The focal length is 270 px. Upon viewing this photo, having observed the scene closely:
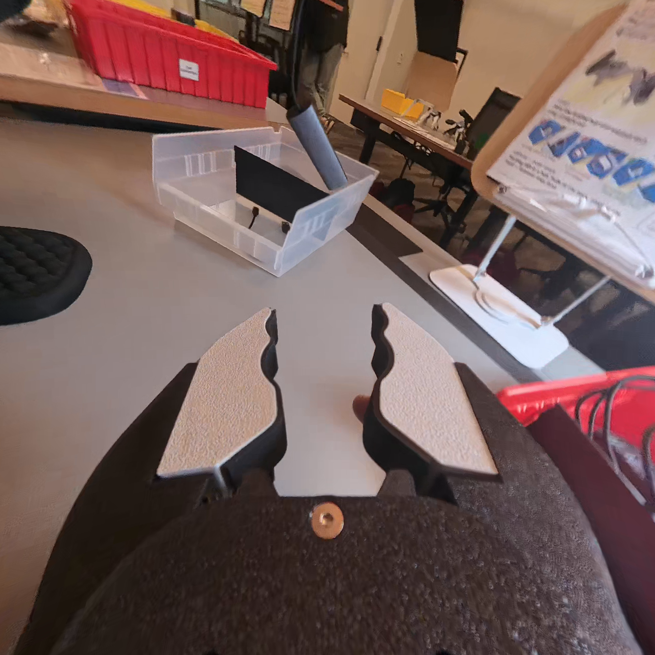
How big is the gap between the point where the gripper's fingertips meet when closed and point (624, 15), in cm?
53.0

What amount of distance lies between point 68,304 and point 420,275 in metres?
0.480

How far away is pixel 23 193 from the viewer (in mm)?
351

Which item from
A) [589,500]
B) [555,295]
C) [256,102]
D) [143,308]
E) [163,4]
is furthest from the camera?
[163,4]

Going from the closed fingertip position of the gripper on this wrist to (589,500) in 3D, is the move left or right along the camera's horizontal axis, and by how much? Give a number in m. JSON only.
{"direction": "right", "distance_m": 0.211}

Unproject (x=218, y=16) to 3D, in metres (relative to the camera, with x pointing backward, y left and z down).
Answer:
(-3.902, 1.548, -4.421)

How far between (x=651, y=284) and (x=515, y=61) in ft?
16.044

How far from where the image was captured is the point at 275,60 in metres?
3.066

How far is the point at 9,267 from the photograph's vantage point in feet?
0.819

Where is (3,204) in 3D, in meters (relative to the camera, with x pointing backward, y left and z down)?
(-0.328, 0.387, -0.147)

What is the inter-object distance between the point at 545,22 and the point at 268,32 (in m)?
3.134

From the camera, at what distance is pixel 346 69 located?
15.185 ft

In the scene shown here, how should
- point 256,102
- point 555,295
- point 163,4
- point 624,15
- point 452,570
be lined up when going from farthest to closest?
point 163,4 → point 555,295 → point 256,102 → point 624,15 → point 452,570

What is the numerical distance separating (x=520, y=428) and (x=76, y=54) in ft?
3.504

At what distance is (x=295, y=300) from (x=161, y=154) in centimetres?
24.8

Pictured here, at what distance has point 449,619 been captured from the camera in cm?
3.9

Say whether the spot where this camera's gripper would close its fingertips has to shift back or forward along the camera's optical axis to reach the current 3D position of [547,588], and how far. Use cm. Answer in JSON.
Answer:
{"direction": "back", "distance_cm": 10.2}

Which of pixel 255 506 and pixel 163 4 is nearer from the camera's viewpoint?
pixel 255 506

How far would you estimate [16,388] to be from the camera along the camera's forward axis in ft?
0.672

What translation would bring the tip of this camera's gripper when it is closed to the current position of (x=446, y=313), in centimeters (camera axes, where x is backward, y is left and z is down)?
(-28.8, -18.8, -1.3)

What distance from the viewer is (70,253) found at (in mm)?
280

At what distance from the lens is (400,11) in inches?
146.78

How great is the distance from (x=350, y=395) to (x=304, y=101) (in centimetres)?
24.7

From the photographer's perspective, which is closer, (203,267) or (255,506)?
(255,506)

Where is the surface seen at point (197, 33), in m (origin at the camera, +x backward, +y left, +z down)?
(-0.772, 0.367, -0.826)

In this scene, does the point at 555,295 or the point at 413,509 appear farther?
the point at 555,295

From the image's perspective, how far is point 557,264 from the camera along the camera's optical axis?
9.547 feet
